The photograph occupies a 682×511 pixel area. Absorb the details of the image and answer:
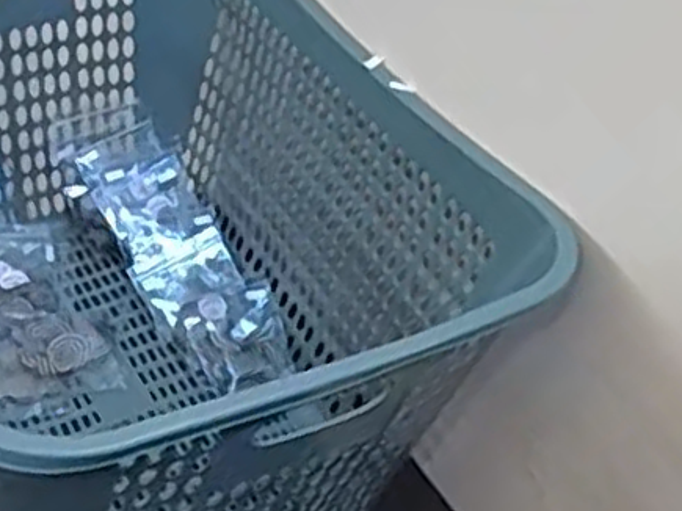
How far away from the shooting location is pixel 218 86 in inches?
39.71

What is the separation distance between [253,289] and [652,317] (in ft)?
1.227

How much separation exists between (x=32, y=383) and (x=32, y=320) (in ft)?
0.223

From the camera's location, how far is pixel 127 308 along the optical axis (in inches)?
38.65

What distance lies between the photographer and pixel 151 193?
1.027 metres

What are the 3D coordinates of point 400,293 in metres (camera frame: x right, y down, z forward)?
(0.044, 0.032, 0.853)

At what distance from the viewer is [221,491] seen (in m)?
0.621

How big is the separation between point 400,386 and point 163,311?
15.83 inches

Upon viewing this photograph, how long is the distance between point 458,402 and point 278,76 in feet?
1.149

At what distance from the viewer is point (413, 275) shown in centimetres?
83.8

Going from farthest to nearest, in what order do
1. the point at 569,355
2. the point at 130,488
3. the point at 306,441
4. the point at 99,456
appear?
1. the point at 569,355
2. the point at 306,441
3. the point at 130,488
4. the point at 99,456

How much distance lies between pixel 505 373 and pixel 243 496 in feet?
0.905

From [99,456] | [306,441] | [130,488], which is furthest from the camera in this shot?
[306,441]

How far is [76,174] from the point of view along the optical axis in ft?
3.441

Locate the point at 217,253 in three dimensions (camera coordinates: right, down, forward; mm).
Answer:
(-129, -3, 1014)

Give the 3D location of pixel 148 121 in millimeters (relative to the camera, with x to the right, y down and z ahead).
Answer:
(-209, -144, 1061)

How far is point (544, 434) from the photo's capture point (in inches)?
32.77

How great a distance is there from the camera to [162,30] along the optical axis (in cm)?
102.0

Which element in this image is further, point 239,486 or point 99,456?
point 239,486

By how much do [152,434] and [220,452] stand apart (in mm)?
77

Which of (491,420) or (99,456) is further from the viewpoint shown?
(491,420)

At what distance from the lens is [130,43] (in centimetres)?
101.4
